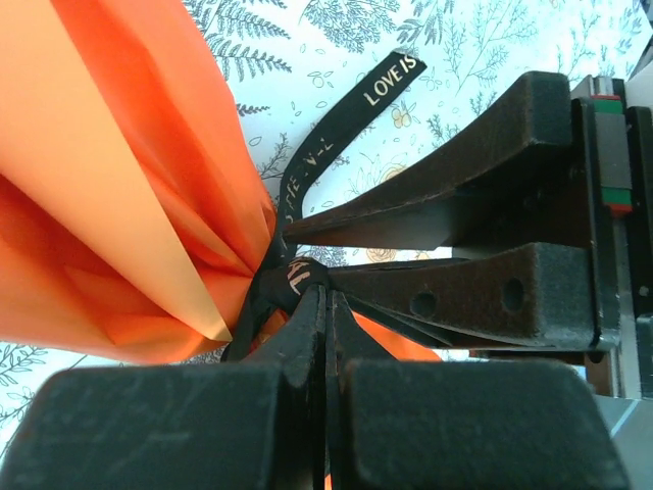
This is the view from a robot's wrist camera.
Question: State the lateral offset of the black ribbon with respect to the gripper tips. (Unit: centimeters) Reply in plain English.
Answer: Roughly 1.9 cm to the left for the black ribbon.

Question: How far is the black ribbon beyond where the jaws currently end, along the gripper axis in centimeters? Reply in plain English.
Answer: The black ribbon is 1.1 cm ahead.

